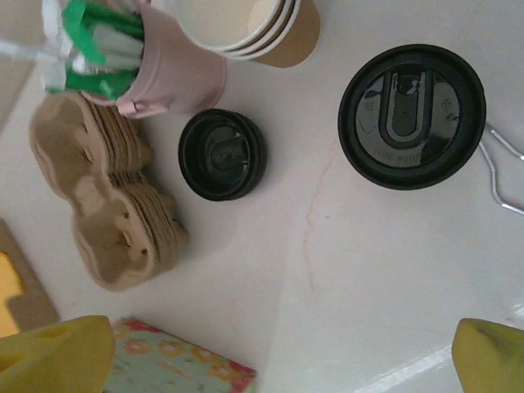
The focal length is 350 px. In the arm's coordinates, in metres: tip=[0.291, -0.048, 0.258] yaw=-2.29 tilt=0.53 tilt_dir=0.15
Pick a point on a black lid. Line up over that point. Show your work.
Black lid: at (414, 110)
Spot straight below the gripper: (391, 214)
Offset right in the image ≈ 0.021 m
Offset up in the image ≈ 0.077 m
Image right, in the arm's axes = (cos(yaw), sin(yaw)) = (cos(-2.29), sin(-2.29)) = (-0.659, -0.752)
Image up, in the arm's axes = (-sin(yaw), cos(yaw)) = (0.752, -0.659)
Move = offset right × image right + offset up × image up = 0.021 × (-0.659, -0.752) + 0.077 × (0.752, -0.659) = (0.044, -0.067) m
Target = tip + move = (0.291, -0.048) + (0.044, -0.067) = (0.335, -0.115) m
Length of the move = √(0.044² + (-0.067)²) = 0.080 m
Lined up already (within 0.02 m)? 0.080 ≥ 0.02, so no
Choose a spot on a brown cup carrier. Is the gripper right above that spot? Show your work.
Brown cup carrier: at (90, 153)
Spot straight below the gripper: (391, 214)
Offset right in the image ≈ -0.331 m
Offset up in the image ≈ 0.058 m
Image right, in the arm's axes = (cos(yaw), sin(yaw)) = (cos(-2.29), sin(-2.29)) = (-0.659, -0.752)
Image up, in the arm's axes = (-sin(yaw), cos(yaw)) = (0.752, -0.659)
Move = offset right × image right + offset up × image up = -0.331 × (-0.659, -0.752) + 0.058 × (0.752, -0.659) = (0.262, 0.211) m
Target = tip + move = (0.291, -0.048) + (0.262, 0.211) = (0.553, 0.163) m
Length of the move = √(0.262² + 0.211²) = 0.336 m
Lined up (within 0.02 m)? 0.336 ≥ 0.02, so no
